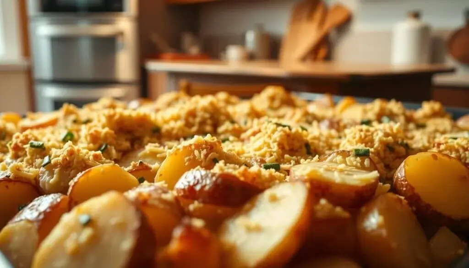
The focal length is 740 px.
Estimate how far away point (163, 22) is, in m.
3.824
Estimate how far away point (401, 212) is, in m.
1.379
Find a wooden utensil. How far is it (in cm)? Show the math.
Position in the image: (329, 24)
Opposite edges: (293, 59), (346, 8)
Apparent span = sqrt((346 - 293)^2 + (59 - 8)^2) = 74 px
True span: about 33.5 cm
Distance from the camera = focal length * true span / apparent span = 740 * 33.5 / 74 = 335.0 cm
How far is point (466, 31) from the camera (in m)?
2.937
